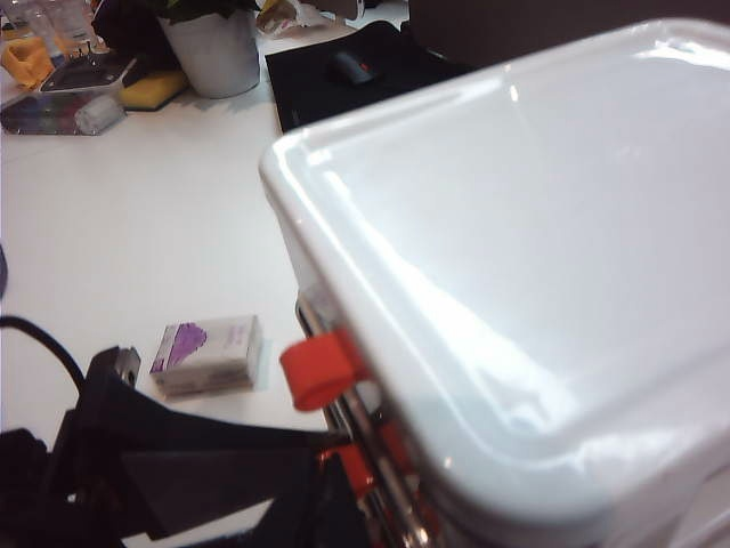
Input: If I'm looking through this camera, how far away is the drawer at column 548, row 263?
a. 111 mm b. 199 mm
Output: a. 111 mm
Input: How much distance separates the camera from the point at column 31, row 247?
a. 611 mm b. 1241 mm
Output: a. 611 mm
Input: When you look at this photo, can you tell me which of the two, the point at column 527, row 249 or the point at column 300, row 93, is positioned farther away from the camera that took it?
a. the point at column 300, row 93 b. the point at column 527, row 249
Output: a. the point at column 300, row 93
